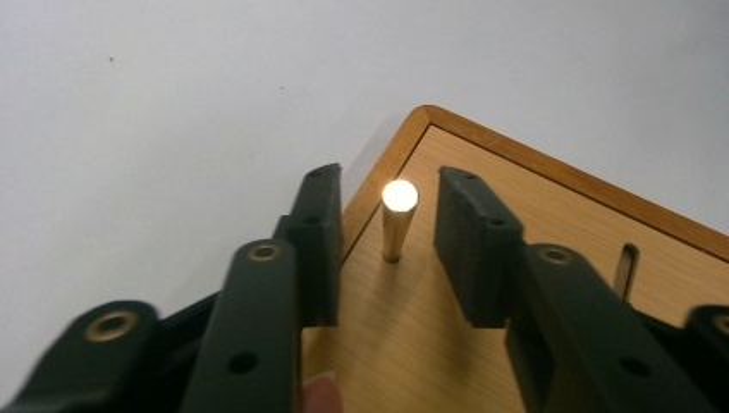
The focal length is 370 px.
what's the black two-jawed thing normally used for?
it's used to grab and hold objects.
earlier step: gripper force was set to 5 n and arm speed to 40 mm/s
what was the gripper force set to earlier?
5 n
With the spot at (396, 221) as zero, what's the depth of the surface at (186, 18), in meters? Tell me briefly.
It's 0.115 m farther away.
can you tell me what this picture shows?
a black two-fingered gripper is positioned around a shiny upright metal peg near the corner of a wooden board on a pale surface.
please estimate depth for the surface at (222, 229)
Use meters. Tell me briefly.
0.142 m or so.
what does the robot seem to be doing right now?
gripping or placing a metal peg
